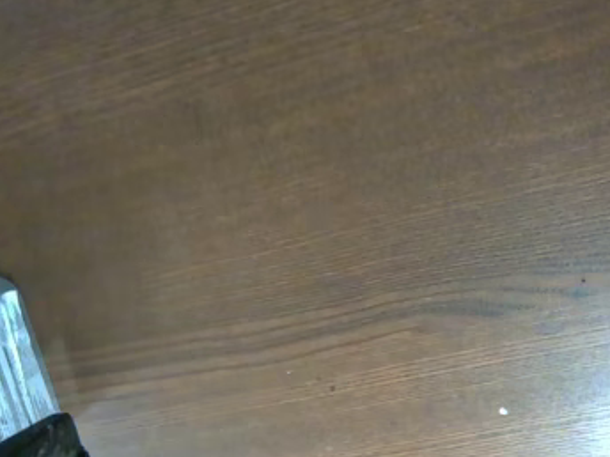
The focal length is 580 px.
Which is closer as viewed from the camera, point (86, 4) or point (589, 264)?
point (589, 264)

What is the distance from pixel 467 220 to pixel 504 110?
64 millimetres

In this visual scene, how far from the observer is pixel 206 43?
0.34 metres

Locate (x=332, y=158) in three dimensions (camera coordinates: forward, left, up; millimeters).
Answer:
(334, -17, 40)

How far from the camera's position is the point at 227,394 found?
0.37m

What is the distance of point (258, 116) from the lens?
1.116 feet

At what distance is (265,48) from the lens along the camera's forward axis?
0.33 m

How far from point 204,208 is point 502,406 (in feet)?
0.70

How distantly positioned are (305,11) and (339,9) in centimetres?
1.9

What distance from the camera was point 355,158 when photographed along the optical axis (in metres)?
0.33

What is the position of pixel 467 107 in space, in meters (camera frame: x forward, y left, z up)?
(0.315, -0.091, 0.068)

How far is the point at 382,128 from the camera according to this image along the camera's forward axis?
32.6 cm

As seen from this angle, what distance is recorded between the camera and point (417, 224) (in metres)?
0.33

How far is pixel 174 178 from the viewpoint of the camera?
0.36 meters

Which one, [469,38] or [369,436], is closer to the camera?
[469,38]

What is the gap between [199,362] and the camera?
36.9 cm

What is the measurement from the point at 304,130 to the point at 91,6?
0.15 m

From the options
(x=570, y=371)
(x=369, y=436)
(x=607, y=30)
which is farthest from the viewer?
(x=369, y=436)

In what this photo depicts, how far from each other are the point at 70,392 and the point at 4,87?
0.651ft

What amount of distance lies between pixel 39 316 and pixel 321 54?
24.7cm

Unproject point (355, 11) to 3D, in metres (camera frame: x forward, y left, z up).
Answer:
(0.321, -0.029, 0.121)

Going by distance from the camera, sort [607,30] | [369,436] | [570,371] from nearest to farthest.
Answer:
[607,30] → [570,371] → [369,436]

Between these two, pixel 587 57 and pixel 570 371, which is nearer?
pixel 587 57
